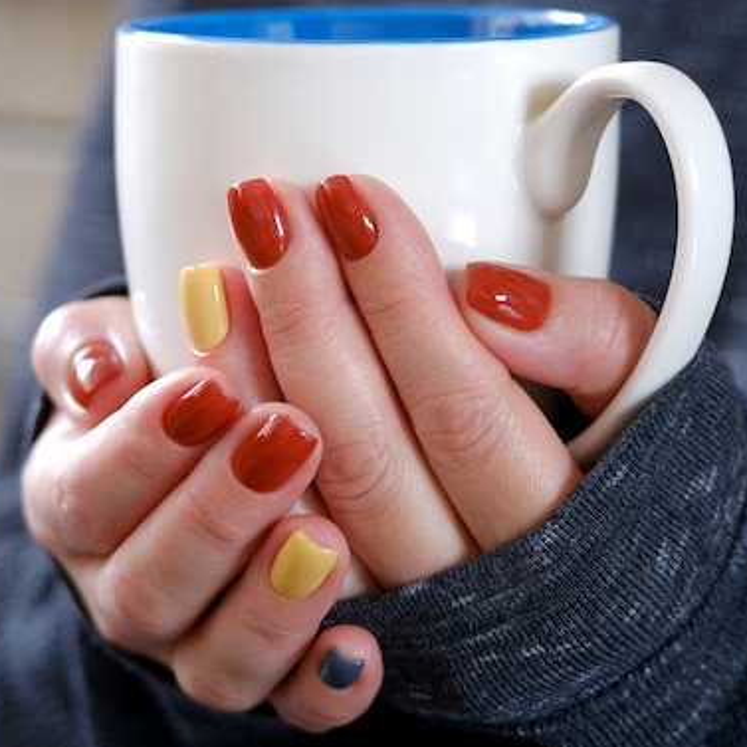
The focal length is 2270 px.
### gripper aperture needed for the white ceramic mug?
[a] 116 millimeters
[b] 325 millimeters
[c] 194 millimeters
[a] 116 millimeters

